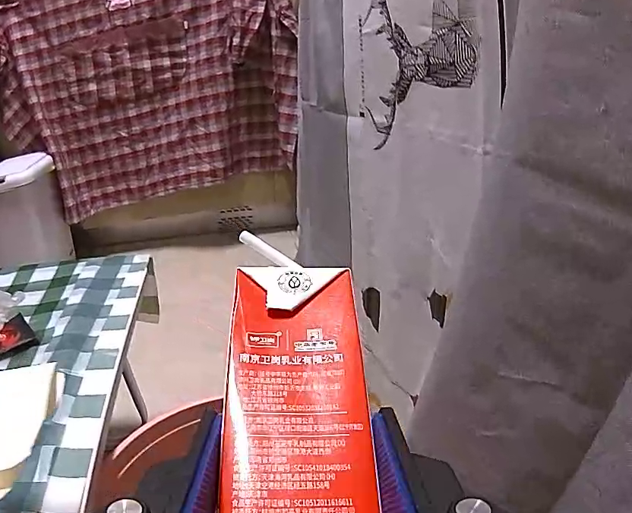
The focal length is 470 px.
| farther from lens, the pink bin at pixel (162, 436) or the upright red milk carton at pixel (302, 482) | the pink bin |
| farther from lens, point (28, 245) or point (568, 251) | point (28, 245) |
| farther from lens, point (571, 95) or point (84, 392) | point (84, 392) |
